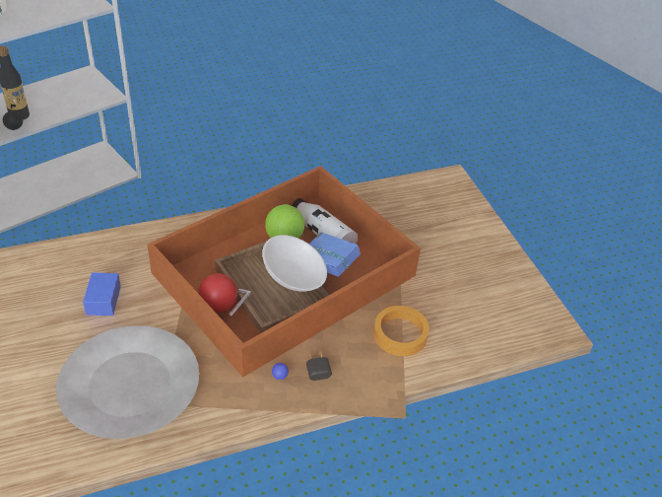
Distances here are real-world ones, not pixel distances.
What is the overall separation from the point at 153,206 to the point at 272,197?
1.221 meters

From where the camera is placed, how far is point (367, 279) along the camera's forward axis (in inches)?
55.51

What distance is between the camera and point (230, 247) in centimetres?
154.6

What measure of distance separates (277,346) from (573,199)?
1.832m

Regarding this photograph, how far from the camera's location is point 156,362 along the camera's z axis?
1336 millimetres

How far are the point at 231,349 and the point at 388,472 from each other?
870mm

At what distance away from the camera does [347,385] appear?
132.9 centimetres

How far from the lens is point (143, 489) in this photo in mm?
1951

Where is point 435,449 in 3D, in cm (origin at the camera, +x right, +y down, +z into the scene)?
(27.6, 52.8, 207.6)

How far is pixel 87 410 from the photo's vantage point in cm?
125.5

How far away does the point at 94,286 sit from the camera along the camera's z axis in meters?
1.409

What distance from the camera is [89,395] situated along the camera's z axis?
50.45 inches

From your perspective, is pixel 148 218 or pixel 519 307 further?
pixel 148 218

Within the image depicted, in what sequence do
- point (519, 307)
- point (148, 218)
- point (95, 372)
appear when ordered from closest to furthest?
point (95, 372) < point (519, 307) < point (148, 218)

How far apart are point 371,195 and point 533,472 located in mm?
895

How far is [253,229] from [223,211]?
3.77 inches

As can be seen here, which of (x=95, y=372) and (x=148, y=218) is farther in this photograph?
(x=148, y=218)

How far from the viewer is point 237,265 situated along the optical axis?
1.507 m

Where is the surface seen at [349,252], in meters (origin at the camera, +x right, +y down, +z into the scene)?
(0.033, 0.008, 1.447)

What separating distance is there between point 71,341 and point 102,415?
0.173m

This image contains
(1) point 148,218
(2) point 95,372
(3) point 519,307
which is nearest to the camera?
(2) point 95,372

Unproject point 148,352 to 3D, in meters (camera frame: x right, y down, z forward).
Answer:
(-0.309, 0.176, 1.349)
